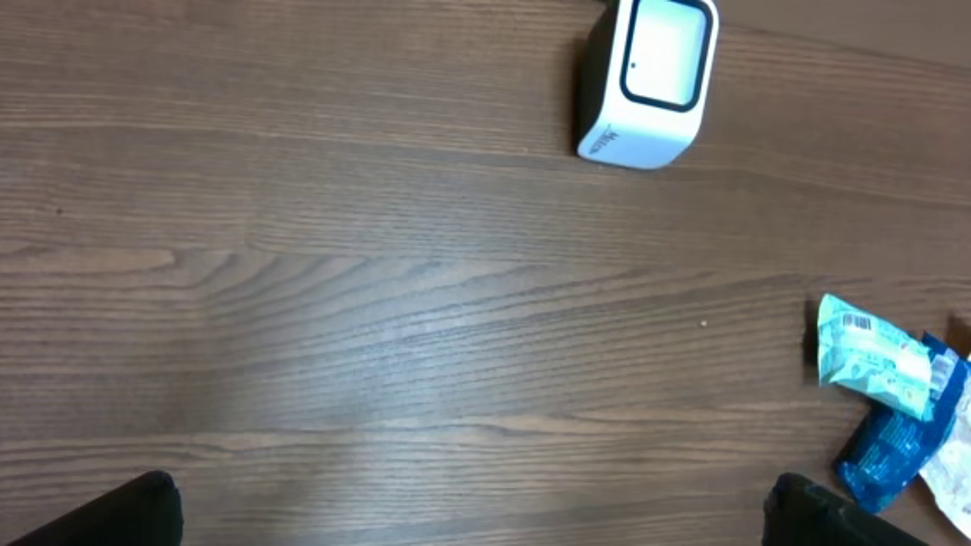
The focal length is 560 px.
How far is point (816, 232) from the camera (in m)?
0.546
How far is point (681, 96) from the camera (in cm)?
43.5
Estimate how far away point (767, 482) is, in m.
0.483
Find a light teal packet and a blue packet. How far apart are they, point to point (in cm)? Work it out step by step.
Light teal packet: at (874, 359), depth ≈ 49.2 cm
Blue packet: at (900, 441), depth ≈ 49.9 cm
Difference across the image ≈ 8.0 cm
Depth difference = 49.9 - 49.2 = 0.7 cm
Straight-line distance = sqrt(difference across the image^2 + depth difference^2) = sqrt(8.0^2 + 0.7^2) = 8.0 cm
